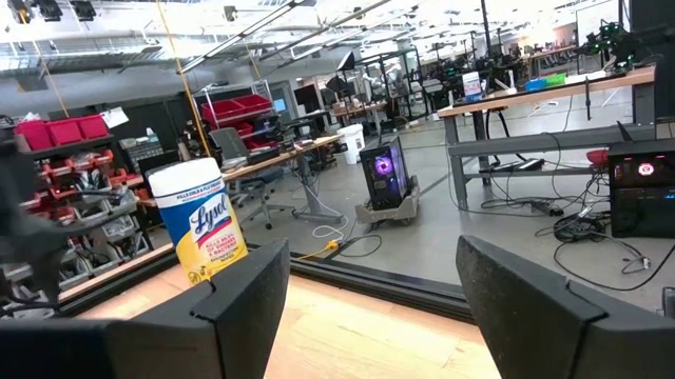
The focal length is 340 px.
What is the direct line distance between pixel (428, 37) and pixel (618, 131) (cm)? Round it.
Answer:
356 cm
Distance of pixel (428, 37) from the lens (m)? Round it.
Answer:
4.82 m
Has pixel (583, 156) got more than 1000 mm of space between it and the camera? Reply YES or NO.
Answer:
YES
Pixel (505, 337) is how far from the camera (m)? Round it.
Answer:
0.08 m
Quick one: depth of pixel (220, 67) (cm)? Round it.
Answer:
471 cm
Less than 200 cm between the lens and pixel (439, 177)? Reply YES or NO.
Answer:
NO
